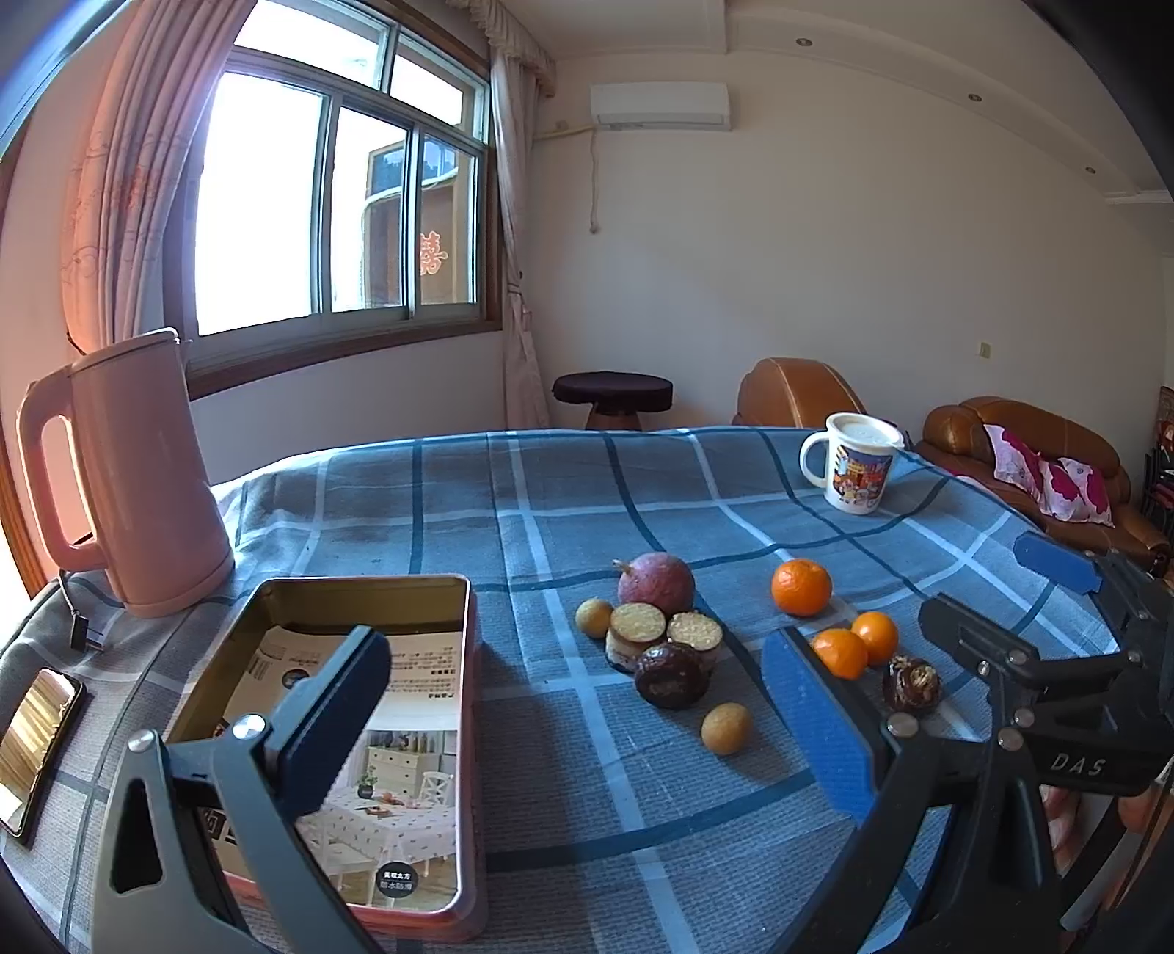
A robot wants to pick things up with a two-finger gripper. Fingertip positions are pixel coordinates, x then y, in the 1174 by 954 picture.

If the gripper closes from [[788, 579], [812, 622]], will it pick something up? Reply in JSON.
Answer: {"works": true}

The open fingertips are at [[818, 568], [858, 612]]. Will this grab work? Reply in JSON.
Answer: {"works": false, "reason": "misses"}

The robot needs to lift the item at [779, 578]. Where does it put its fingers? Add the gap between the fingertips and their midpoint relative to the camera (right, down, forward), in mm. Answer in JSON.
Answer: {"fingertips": [[739, 584], [842, 591]], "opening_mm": 90, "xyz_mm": [169, 67, 312]}

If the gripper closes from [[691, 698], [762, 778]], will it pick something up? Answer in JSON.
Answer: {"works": false, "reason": "blocked"}

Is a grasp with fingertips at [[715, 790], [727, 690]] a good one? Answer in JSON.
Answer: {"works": true}

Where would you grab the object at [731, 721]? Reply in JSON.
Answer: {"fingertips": [[670, 734], [773, 733]]}

